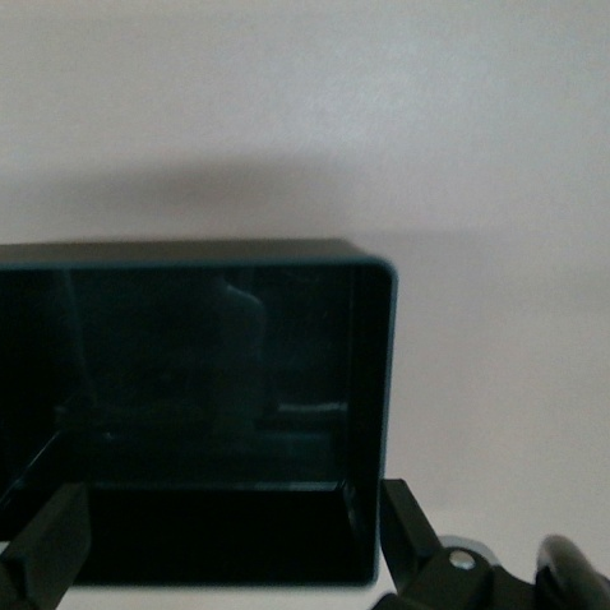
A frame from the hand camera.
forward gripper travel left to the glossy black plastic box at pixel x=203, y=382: 23.3 cm
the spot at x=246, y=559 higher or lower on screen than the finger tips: Lower
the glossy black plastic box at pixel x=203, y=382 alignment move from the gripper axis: Left: 3.8 cm, then down: 2.7 cm
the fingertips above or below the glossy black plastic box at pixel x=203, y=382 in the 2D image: Below
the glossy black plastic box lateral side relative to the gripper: Left
